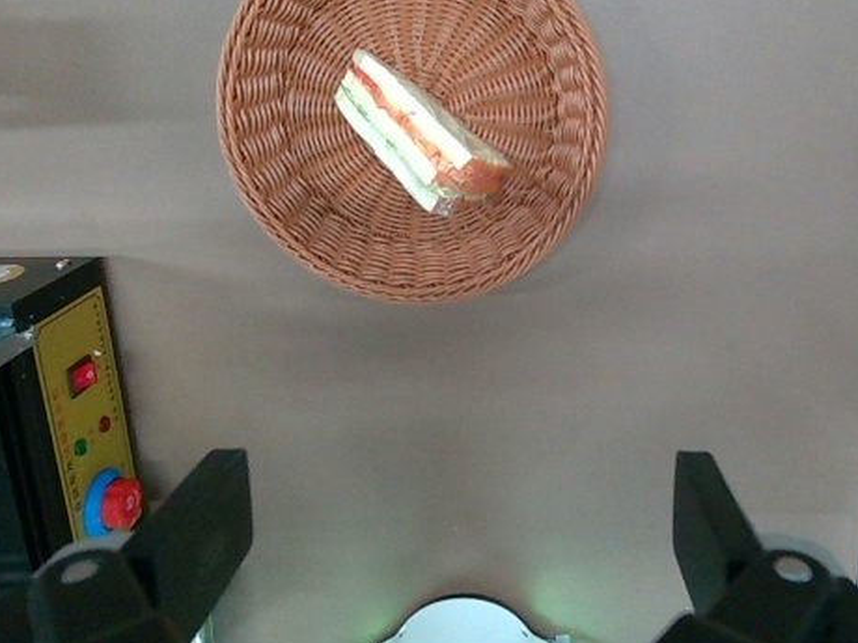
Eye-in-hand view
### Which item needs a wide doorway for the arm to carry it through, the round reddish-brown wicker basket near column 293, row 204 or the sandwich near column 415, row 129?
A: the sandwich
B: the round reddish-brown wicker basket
B

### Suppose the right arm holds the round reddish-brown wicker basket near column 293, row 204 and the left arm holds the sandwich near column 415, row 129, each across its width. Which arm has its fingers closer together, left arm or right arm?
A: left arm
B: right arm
A

